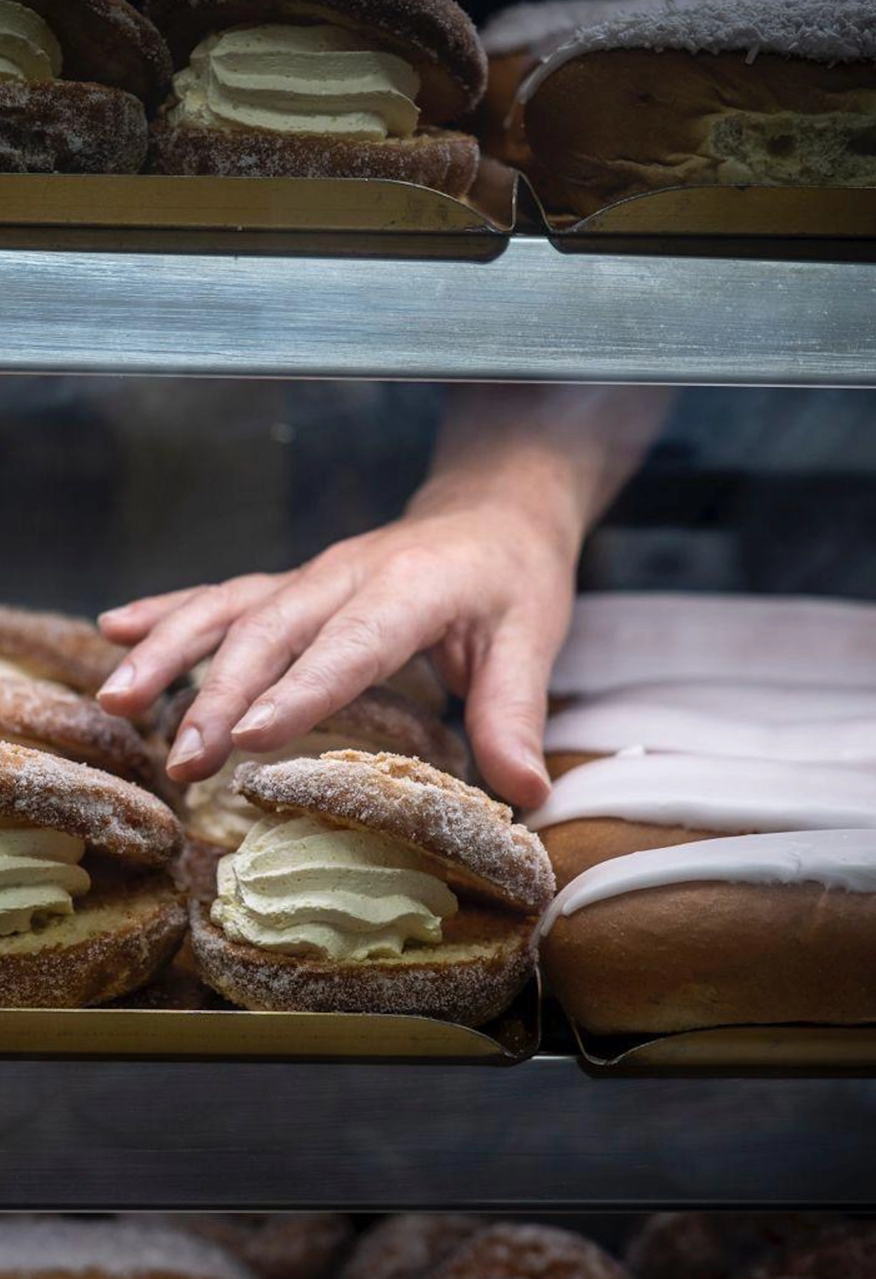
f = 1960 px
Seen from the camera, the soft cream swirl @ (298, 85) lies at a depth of 19.6 inches.
